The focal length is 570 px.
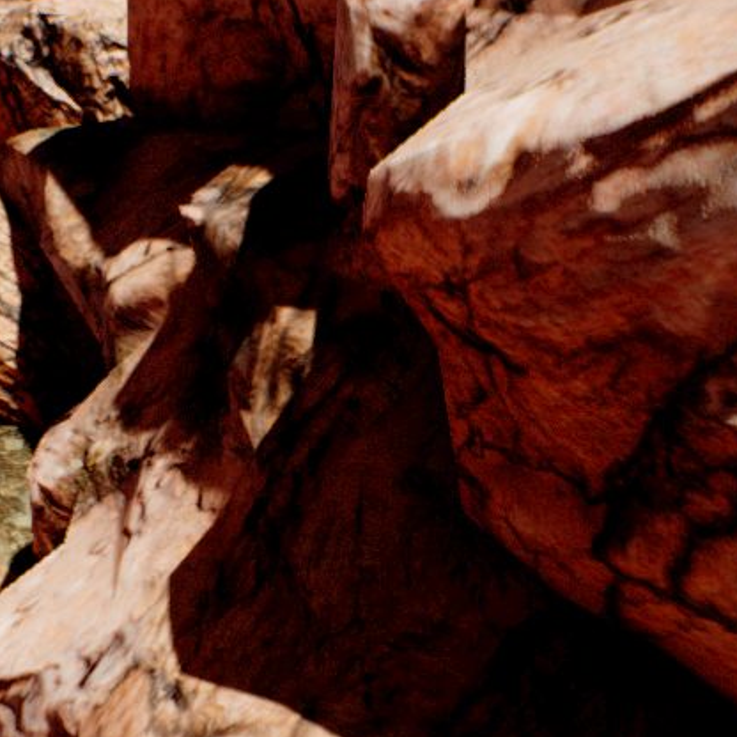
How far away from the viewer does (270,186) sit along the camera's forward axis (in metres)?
14.6

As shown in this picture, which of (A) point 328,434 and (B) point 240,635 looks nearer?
(B) point 240,635

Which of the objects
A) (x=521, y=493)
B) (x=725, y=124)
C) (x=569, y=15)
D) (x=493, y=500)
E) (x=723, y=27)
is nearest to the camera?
(x=725, y=124)

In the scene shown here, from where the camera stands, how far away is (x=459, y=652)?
821 centimetres

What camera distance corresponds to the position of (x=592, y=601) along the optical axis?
7.62 metres

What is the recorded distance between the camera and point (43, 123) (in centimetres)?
2790

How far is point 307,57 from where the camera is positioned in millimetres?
20576

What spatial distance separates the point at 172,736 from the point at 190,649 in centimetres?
165

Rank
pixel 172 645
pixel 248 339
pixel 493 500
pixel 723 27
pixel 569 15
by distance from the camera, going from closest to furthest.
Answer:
1. pixel 723 27
2. pixel 493 500
3. pixel 569 15
4. pixel 172 645
5. pixel 248 339

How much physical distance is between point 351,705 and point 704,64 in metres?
9.08

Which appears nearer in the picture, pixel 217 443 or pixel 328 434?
pixel 328 434

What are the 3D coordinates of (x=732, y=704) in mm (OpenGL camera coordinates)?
(4974, -4596, -6945)

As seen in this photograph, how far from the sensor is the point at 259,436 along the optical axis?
12.0m

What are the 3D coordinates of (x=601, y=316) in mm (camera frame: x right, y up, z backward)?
(2427, 494, -5927)

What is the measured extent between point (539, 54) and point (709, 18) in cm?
330

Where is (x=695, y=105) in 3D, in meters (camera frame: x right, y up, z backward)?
(2.90, 2.27, -5.29)

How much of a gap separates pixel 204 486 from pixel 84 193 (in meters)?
14.7

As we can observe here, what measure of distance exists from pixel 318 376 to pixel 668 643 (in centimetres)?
794

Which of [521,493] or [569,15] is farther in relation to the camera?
[569,15]

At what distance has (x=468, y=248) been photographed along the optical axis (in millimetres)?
6434

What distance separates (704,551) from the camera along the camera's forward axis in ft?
18.5

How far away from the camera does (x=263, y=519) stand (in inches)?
448

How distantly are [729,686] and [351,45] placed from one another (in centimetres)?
1172
